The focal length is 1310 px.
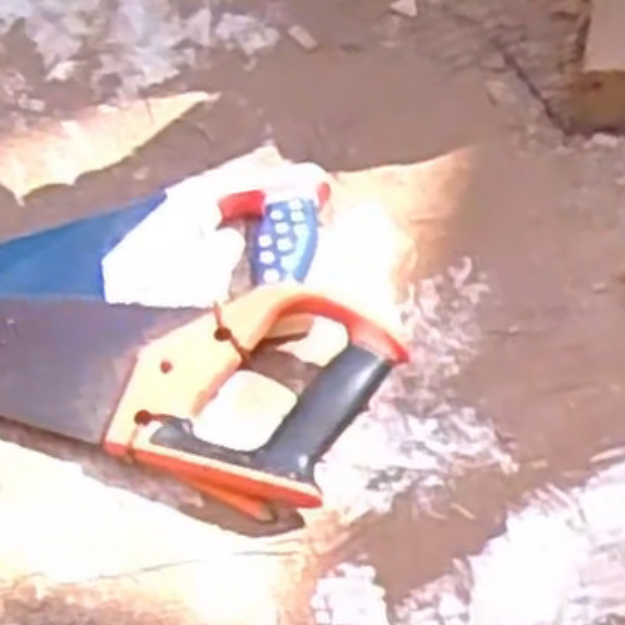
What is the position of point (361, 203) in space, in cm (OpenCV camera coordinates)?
(3.2, -7.2, 87.1)

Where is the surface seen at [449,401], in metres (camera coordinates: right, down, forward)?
(0.081, 0.053, 0.787)

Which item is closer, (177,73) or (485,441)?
(485,441)

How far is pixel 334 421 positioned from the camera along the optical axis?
0.736m

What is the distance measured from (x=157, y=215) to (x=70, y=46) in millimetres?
210

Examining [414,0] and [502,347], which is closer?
[502,347]

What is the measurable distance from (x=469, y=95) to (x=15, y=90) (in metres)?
0.330

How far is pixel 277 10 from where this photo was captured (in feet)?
3.289

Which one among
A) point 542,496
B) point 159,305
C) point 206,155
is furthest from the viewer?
point 206,155

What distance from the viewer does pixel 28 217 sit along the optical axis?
2.932 feet

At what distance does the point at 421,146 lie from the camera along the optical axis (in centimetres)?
90.8

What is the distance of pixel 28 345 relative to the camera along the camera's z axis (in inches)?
30.78

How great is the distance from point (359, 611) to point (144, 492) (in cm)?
14.2

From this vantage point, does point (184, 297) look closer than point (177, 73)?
Yes

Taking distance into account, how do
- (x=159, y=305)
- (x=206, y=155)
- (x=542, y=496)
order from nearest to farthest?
(x=542, y=496) < (x=159, y=305) < (x=206, y=155)

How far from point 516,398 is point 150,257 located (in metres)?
0.244

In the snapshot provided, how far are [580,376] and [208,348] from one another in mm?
223

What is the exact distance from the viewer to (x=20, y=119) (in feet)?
3.096

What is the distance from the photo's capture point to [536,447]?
30.27 inches

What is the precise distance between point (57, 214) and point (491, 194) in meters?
0.292

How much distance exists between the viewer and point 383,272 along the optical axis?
0.847 m

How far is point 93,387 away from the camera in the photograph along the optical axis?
0.768 meters

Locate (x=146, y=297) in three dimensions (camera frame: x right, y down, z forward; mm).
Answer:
(-105, -9, 827)
